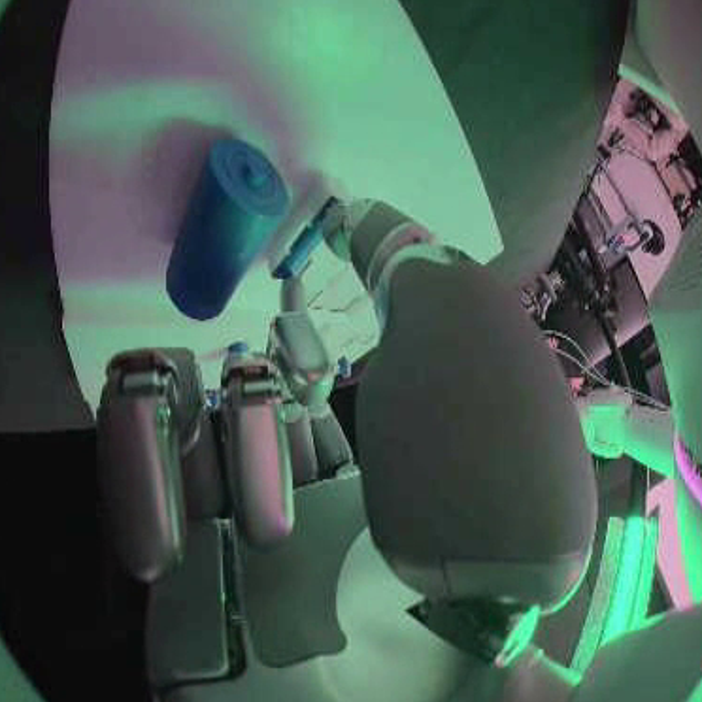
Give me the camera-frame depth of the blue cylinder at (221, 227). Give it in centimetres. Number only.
7.6
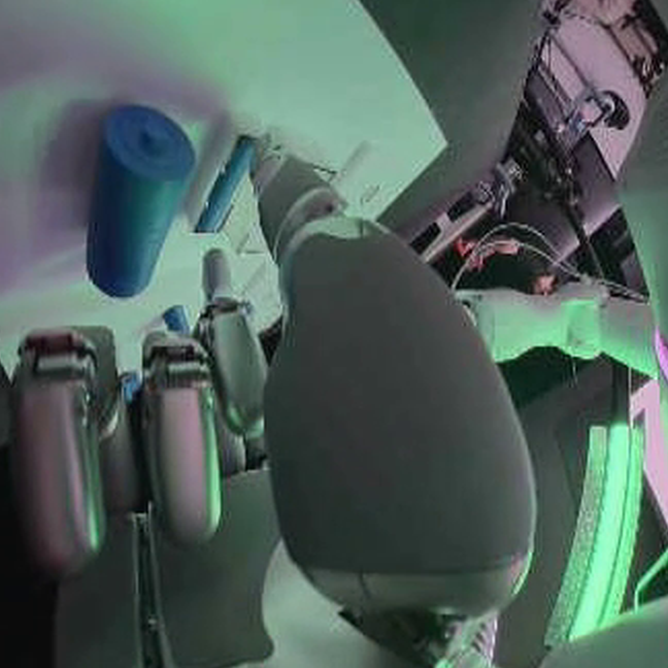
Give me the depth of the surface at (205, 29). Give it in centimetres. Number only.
6.4
